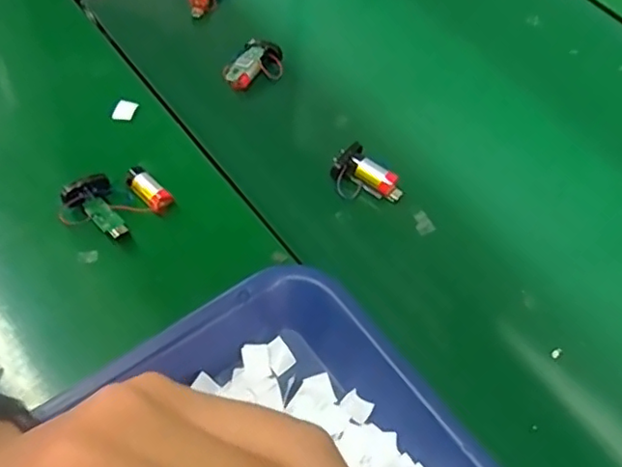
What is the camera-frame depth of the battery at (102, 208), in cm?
41.5
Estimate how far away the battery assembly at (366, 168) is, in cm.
44.6
